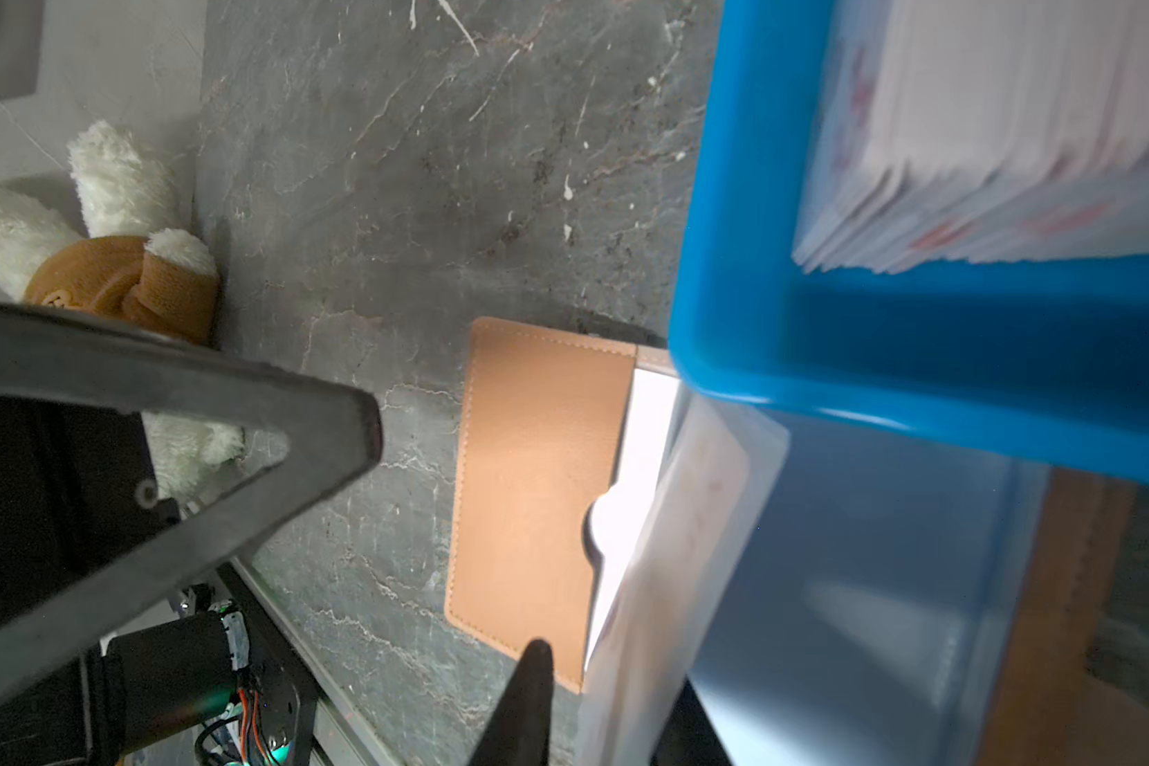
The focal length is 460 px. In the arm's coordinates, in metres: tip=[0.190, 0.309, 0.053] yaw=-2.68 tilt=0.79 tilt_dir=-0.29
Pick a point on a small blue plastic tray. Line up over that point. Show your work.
Small blue plastic tray: pixel (1119, 367)
Spot straight below the gripper: (693, 603)
Error right in the image ≈ 0.082 m
Error up in the image ≈ 0.057 m
Image right, in the arm's axes = (cos(yaw), sin(yaw)) = (cos(-2.68), sin(-2.68)) = (-0.895, -0.445)
Image up, in the arm's axes = (-sin(yaw), cos(yaw)) = (0.445, -0.895)
Move = error right × image right + error up × image up = 0.082 × (-0.895, -0.445) + 0.057 × (0.445, -0.895) = (-0.048, -0.088) m
New position = tip + move = (0.190, 0.309) + (-0.048, -0.088) = (0.142, 0.221) m
Distance to move = √((-0.048)² + (-0.088)²) = 0.100 m
Lined up to begin with (within 0.02 m)? 0.100 ≥ 0.02, so no
